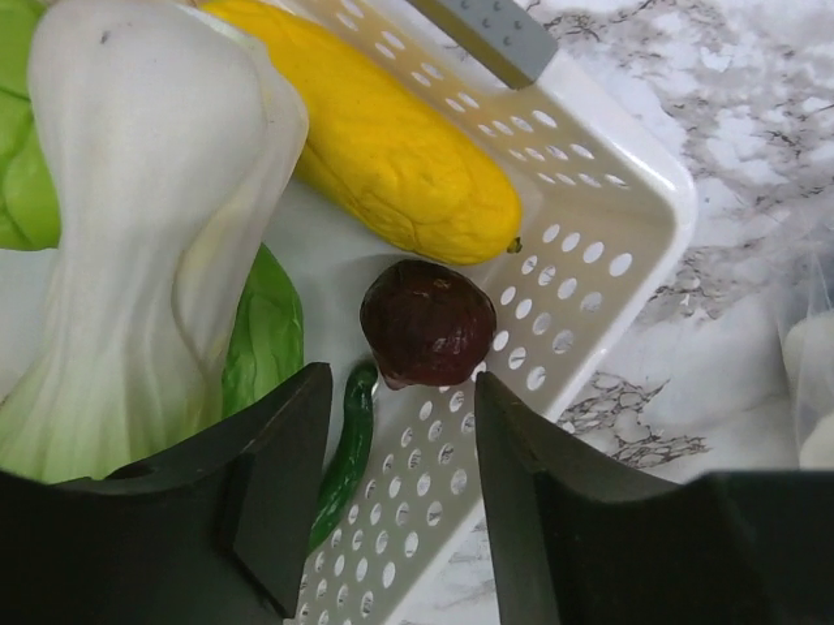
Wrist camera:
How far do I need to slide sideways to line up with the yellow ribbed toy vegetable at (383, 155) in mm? The left/right displacement of the yellow ribbed toy vegetable at (383, 155) relative to the tool tip is 5 millimeters left.
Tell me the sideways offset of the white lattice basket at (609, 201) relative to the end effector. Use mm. The off-center distance of the white lattice basket at (609, 201) from the gripper centerline is 67 millimeters right.
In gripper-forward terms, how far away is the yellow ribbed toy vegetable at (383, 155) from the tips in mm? In the pointing direction, the distance still to close between the jaws and the yellow ribbed toy vegetable at (383, 155) is 55 millimeters.
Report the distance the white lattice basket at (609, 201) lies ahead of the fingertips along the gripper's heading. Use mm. Only counting the approach direction, the white lattice basket at (609, 201) is forward of the fingertip plane by 52 millimeters.
